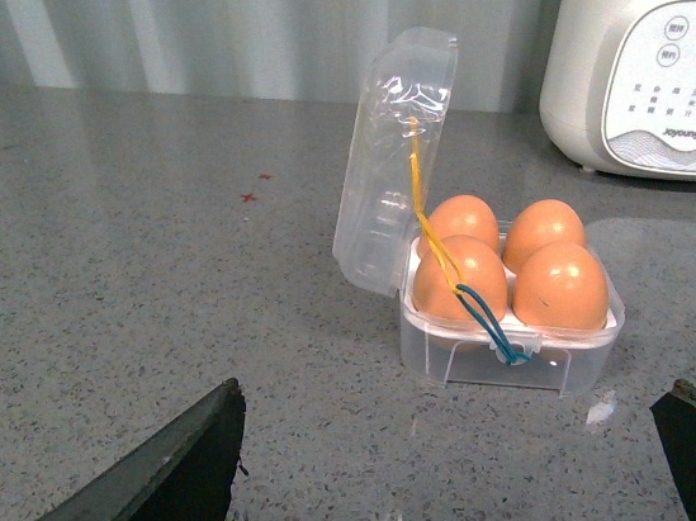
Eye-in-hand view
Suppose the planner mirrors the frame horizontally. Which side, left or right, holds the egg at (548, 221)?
Left.
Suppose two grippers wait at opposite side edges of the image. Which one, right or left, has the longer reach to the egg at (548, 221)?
Left.
